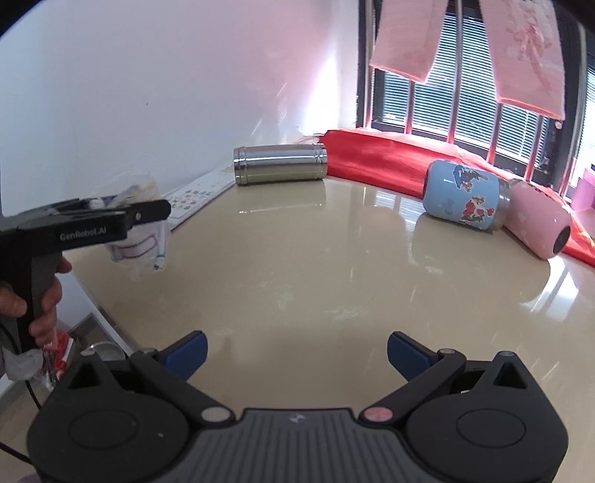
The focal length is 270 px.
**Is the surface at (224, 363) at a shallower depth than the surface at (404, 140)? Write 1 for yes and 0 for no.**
1

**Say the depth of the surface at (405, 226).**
12.5 inches.

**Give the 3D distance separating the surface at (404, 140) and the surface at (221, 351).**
22.5 inches.

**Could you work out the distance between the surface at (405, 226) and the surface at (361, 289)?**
5.3 inches.

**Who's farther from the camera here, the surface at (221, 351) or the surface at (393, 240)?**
The surface at (393, 240).

